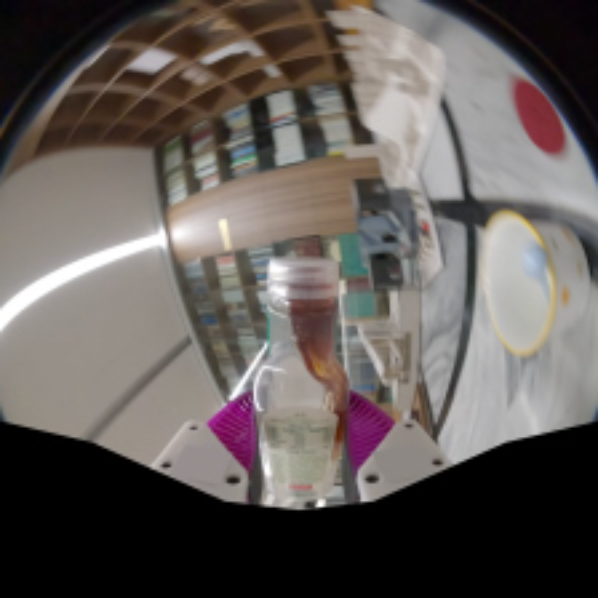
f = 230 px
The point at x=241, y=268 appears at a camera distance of 2.58 m.
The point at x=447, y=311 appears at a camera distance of 0.49 m.
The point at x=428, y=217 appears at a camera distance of 0.52 m.
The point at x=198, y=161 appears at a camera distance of 2.17 m.
